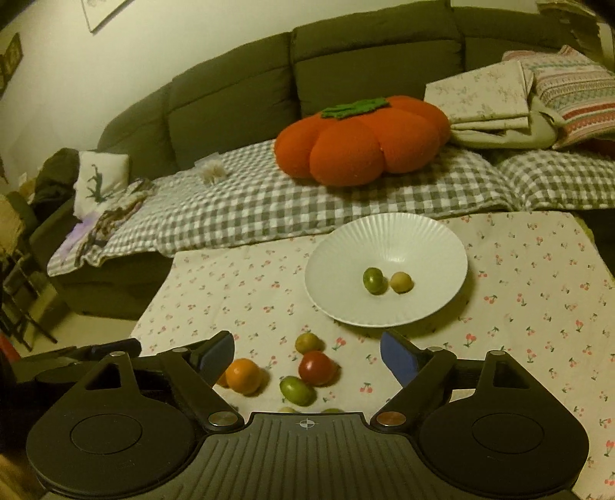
Q: Which is at a greater distance from the camera, pixel x=163, y=64 or pixel x=514, y=190?
A: pixel x=163, y=64
Q: Which is at a greater distance from the camera, pixel x=77, y=200 or pixel x=261, y=224?
A: pixel x=77, y=200
Q: Which is at a greater distance from the camera, pixel x=157, y=100 or pixel x=466, y=354?
A: pixel x=157, y=100
Q: Depth to pixel x=355, y=319, please.
A: 30.8 centimeters
Q: Checking: how far is pixel x=163, y=64 from pixel x=261, y=224?
A: 116.7 centimeters
